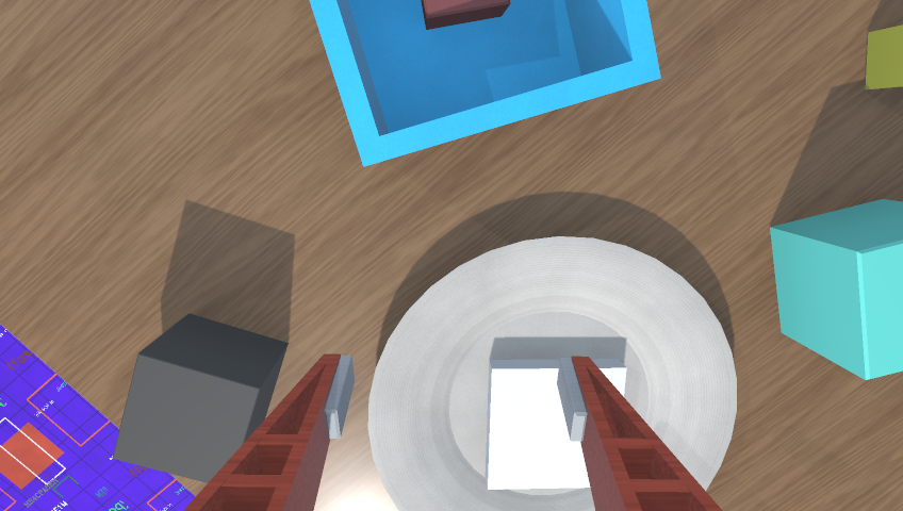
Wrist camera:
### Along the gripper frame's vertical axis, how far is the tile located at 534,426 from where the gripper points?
down: 10.7 centimetres

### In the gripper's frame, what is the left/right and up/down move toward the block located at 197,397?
left: 9.5 centimetres and down: 6.5 centimetres

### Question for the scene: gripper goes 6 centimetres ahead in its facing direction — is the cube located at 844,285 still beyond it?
yes

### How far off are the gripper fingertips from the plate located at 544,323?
13.6 centimetres

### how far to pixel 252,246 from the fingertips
14.9 centimetres

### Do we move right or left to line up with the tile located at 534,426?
right

